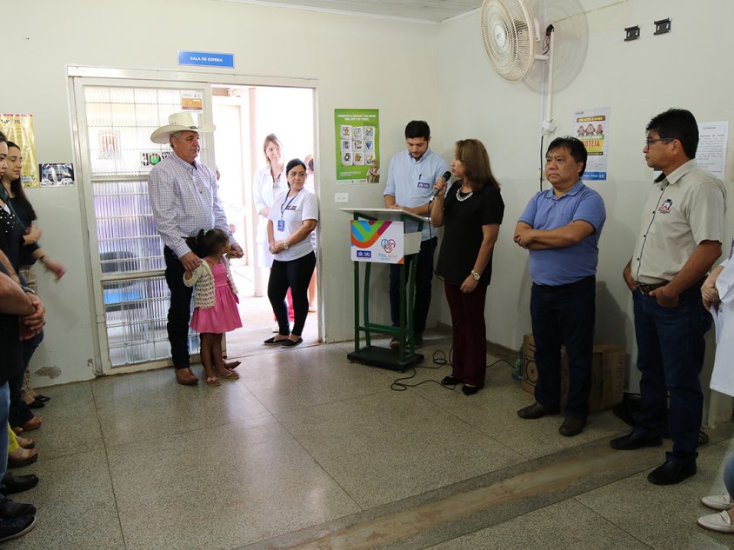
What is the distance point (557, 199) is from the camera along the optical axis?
320cm

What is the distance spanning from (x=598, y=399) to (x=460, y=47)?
3.05 m

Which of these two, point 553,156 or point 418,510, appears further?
point 553,156

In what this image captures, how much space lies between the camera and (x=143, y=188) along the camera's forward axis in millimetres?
4210

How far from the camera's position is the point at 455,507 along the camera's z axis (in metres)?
2.54

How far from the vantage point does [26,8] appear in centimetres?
365

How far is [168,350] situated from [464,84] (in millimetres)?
3238

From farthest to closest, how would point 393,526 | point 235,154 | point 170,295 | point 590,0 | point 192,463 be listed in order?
1. point 235,154
2. point 170,295
3. point 590,0
4. point 192,463
5. point 393,526

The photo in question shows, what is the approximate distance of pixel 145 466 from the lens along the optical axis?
2901 mm

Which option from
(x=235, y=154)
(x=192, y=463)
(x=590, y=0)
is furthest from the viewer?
(x=235, y=154)

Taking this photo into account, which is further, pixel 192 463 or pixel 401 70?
pixel 401 70

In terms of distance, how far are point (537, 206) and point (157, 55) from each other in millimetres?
2808

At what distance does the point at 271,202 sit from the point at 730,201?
3750 mm

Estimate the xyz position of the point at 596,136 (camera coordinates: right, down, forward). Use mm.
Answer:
(1472, -889, 3742)

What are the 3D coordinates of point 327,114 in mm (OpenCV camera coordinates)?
(-325, -1317, 4730)

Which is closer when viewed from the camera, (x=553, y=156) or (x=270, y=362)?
(x=553, y=156)

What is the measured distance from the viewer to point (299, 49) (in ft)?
14.9

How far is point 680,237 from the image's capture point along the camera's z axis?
8.88 ft

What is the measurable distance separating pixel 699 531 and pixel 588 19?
3017 millimetres

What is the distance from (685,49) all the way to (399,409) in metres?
2.62

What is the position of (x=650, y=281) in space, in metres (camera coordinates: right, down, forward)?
(1.36, 0.03, 2.80)

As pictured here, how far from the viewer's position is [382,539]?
232 cm

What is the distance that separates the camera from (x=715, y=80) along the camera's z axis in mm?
3079
